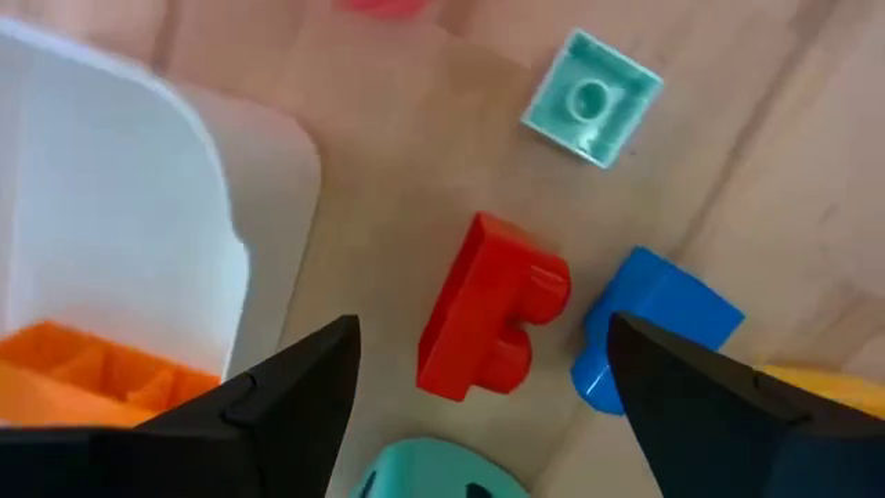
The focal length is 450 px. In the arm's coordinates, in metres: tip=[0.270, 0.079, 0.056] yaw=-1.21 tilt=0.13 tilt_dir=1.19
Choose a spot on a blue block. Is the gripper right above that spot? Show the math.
Blue block: at (671, 300)
Where the gripper would land: (488, 279)
Gap right in the picture ≈ 0.060 m
Gap up in the picture ≈ -0.006 m
Picture right, in the arm's axes = (cos(yaw), sin(yaw)) = (cos(-1.21), sin(-1.21)) = (0.353, -0.936)
Picture up, in the arm's axes = (-sin(yaw), cos(yaw)) = (0.936, 0.353)
Move = gap right · picture right + gap up · picture up = 0.060 · (0.353, -0.936) + (-0.006) · (0.936, 0.353) = (0.016, -0.058) m
New position = tip + move = (0.270, 0.079) + (0.016, -0.058) = (0.286, 0.021) m
Length of the move = √(0.016² + (-0.058)²) = 0.060 m
Lined up (within 0.02 m)? 0.060 ≥ 0.02, so no
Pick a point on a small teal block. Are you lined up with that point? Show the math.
Small teal block: at (593, 97)
Where the gripper would land: (488, 279)
Gap right in the picture ≈ 0.031 m
Gap up in the picture ≈ 0.058 m
Picture right, in the arm's axes = (cos(yaw), sin(yaw)) = (cos(-1.21), sin(-1.21)) = (0.353, -0.936)
Picture up, in the arm's axes = (-sin(yaw), cos(yaw)) = (0.936, 0.353)
Move = gap right · picture right + gap up · picture up = 0.031 · (0.353, -0.936) + 0.058 · (0.936, 0.353) = (0.065, -0.009) m
New position = tip + move = (0.270, 0.079) + (0.065, -0.009) = (0.335, 0.070) m
Length of the move = √(0.065² + (-0.009)²) = 0.066 m
Lined up (within 0.02 m)? 0.066 ≥ 0.02, so no
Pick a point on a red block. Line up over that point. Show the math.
Red block: at (491, 311)
Where the gripper would land: (488, 279)
Gap right in the picture ≈ 0.001 m
Gap up in the picture ≈ -0.011 m
Picture right, in the arm's axes = (cos(yaw), sin(yaw)) = (cos(-1.21), sin(-1.21)) = (0.353, -0.936)
Picture up, in the arm's axes = (-sin(yaw), cos(yaw)) = (0.936, 0.353)
Move = gap right · picture right + gap up · picture up = 0.001 · (0.353, -0.936) + (-0.011) · (0.936, 0.353) = (-0.010, -0.005) m
New position = tip + move = (0.270, 0.079) + (-0.010, -0.005) = (0.260, 0.074) m
Length of the move = √((-0.010)² + (-0.005)²) = 0.011 m
Lined up to begin with (within 0.02 m)? 0.011 < 0.02, so yes
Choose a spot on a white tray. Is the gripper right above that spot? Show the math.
White tray: at (112, 208)
Where the gripper would land: (488, 279)
Gap right in the picture ≈ -0.160 m
Gap up in the picture ≈ 0.018 m
Picture right, in the arm's axes = (cos(yaw), sin(yaw)) = (cos(-1.21), sin(-1.21)) = (0.353, -0.936)
Picture up, in the arm's axes = (-sin(yaw), cos(yaw)) = (0.936, 0.353)
Move = gap right · picture right + gap up · picture up = -0.160 · (0.353, -0.936) + 0.018 · (0.936, 0.353) = (-0.040, 0.156) m
New position = tip + move = (0.270, 0.079) + (-0.040, 0.156) = (0.230, 0.235) m
Length of the move = √((-0.040)² + 0.156²) = 0.161 m
Lined up (within 0.02 m)? 0.161 ≥ 0.02, so no
